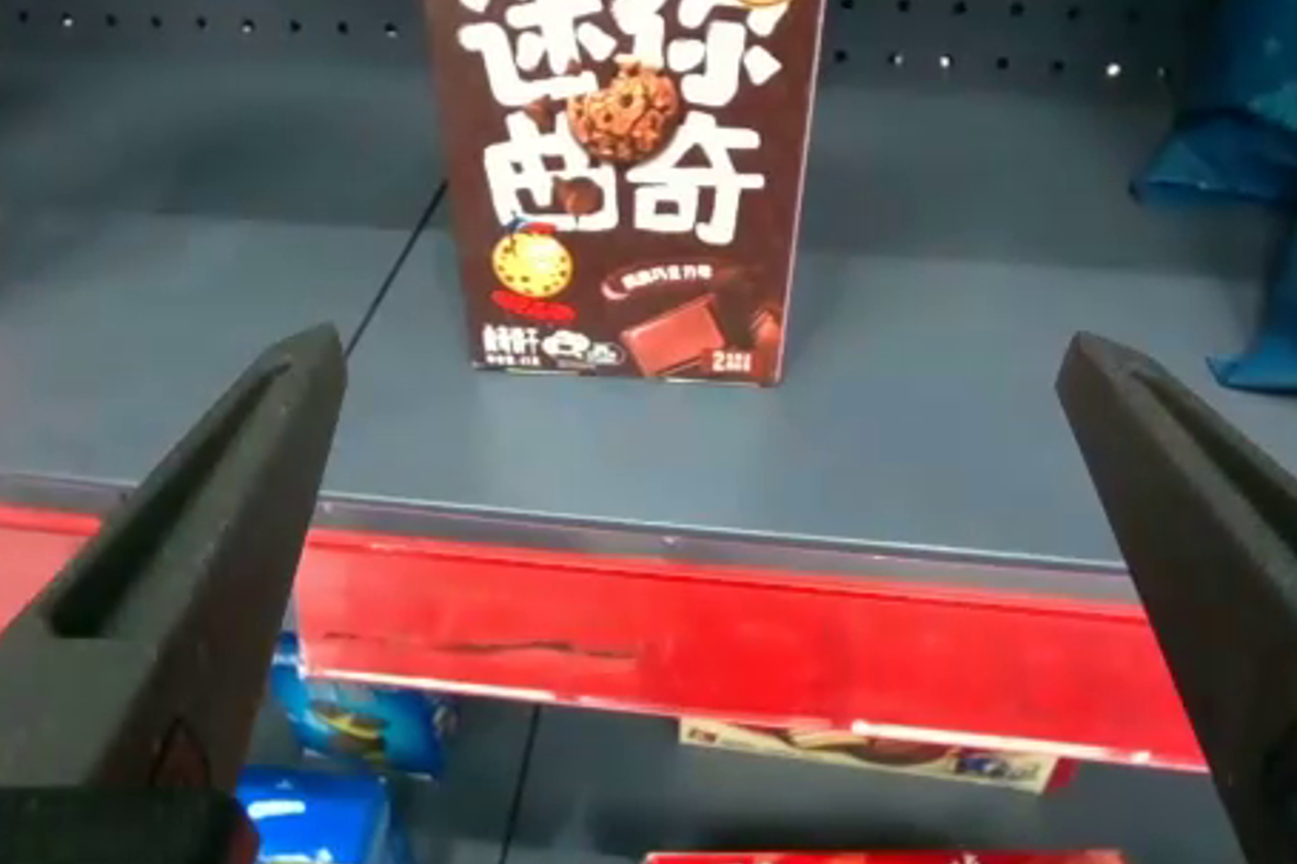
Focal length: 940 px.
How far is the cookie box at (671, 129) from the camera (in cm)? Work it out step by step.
Real size ≈ 8.8 cm
Endpoints: (446, 129), (808, 129)
Apparent size = 808 − 446 = 362 px
Distance = focal length × real size / apparent size = 940 × 8.8 / 362 = 22.9 cm
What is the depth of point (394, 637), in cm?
24.9
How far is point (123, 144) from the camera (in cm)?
39.9
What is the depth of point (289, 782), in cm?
63.8
